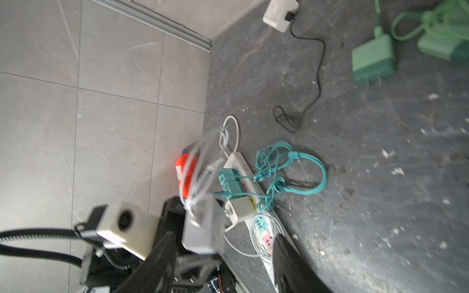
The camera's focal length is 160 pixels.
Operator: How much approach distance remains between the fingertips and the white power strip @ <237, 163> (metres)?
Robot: 0.321 metres in the pointing direction.
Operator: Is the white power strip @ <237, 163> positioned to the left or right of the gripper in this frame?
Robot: Pretty sure it's right.
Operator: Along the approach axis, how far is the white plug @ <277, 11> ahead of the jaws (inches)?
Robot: About 14.9 inches, forward only.
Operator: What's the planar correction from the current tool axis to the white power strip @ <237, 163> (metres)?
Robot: In the end effector's frame, pointing the fingers straight at the white power strip @ <237, 163> calls for a shift of 0.036 metres to the right and 0.155 metres down.
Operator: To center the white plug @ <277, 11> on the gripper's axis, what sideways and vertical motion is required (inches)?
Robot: To center the white plug @ <277, 11> on the tool axis, the gripper moves 4.7 inches to the right and 6.8 inches up.
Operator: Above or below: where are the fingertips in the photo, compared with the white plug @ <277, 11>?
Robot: The fingertips appear below the white plug @ <277, 11> in the photo.
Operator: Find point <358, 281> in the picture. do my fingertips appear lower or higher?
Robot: The fingertips are higher in the picture.
